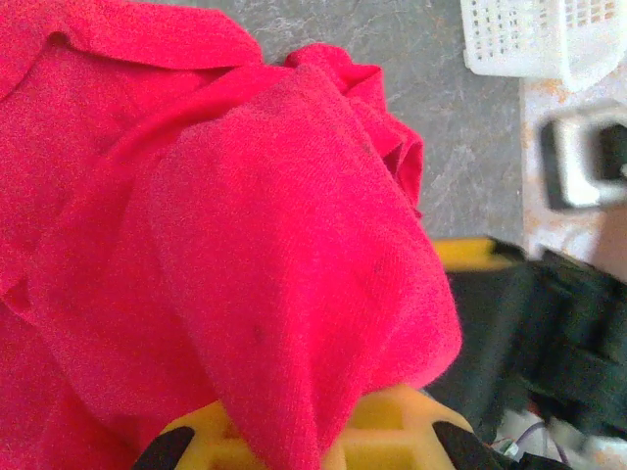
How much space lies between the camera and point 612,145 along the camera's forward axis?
142 mm

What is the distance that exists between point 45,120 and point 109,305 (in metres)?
0.09

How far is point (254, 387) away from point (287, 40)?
253 mm

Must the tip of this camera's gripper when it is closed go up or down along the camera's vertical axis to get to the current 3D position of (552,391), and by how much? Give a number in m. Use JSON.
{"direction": "down", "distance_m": 0.018}

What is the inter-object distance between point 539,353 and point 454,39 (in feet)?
1.24

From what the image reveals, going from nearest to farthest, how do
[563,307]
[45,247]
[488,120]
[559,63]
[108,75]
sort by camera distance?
[563,307] → [45,247] → [108,75] → [559,63] → [488,120]

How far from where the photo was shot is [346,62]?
0.29m

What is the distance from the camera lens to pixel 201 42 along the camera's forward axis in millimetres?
211

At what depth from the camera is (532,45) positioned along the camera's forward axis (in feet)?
1.15

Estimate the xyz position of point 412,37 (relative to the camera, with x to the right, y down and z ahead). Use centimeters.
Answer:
(9.8, -18.6, 35.9)

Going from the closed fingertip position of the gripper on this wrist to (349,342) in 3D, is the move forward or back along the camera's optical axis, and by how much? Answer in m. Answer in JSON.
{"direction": "back", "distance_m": 0.022}

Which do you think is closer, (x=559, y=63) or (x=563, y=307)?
(x=563, y=307)

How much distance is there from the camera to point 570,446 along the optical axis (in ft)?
0.44

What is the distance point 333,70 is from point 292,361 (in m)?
0.26

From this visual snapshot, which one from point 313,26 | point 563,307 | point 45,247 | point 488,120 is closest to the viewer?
point 563,307

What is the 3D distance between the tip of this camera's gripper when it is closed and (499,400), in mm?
82

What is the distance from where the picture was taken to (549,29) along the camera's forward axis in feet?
1.08

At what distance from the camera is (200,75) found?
21.6cm

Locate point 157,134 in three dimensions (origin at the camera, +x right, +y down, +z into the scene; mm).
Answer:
(-75, -50, 190)

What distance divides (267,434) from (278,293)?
0.081ft

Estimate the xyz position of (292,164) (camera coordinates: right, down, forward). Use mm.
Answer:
(-4, -17, 92)

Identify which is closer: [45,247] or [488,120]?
[45,247]

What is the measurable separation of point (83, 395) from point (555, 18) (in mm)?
425

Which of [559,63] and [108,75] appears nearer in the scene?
[108,75]

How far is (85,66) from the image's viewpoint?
0.18 m

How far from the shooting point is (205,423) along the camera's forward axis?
0.07 metres

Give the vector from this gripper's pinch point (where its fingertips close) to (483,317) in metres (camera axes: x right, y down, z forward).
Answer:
(0.057, -0.007, 0.034)
